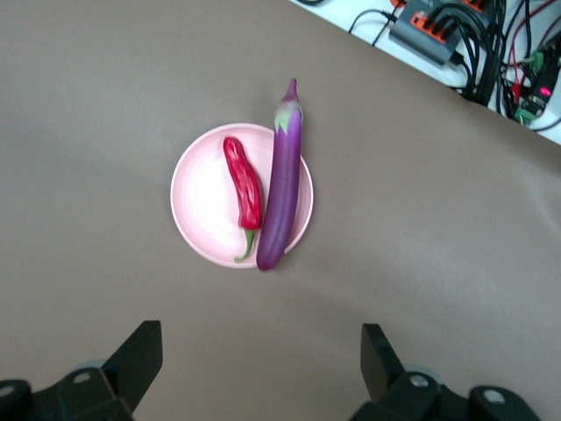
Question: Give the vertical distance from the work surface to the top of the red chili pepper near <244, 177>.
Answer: ~39 millimetres

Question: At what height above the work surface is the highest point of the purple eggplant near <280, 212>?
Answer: ~66 millimetres

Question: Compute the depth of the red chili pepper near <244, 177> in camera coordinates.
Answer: ~458 millimetres

